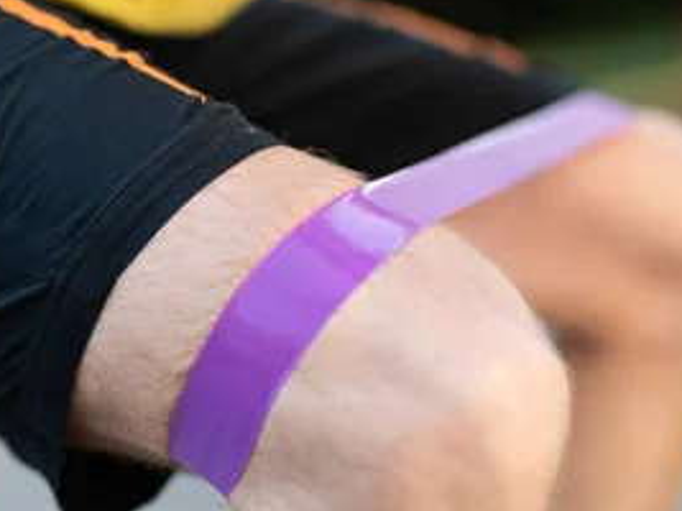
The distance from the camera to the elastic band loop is 45 in.
